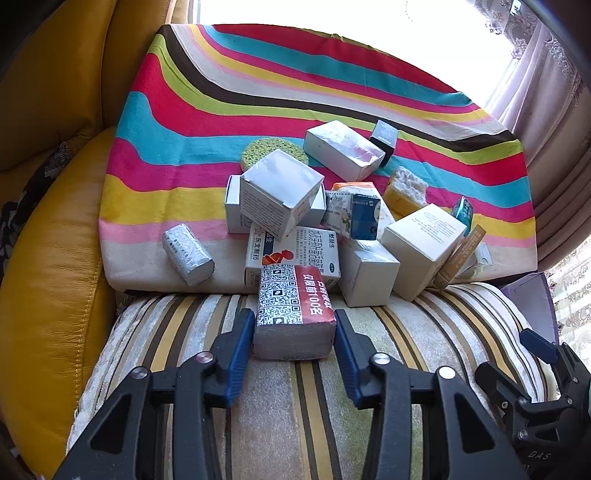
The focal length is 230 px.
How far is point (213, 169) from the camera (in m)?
0.241
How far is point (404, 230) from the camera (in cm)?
17.3
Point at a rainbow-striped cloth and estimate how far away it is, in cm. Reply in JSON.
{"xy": [210, 91], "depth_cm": 30.1}
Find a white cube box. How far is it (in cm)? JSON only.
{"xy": [280, 187], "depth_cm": 13.2}
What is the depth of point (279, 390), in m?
0.097
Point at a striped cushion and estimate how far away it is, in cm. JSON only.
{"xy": [294, 425], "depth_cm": 8.1}
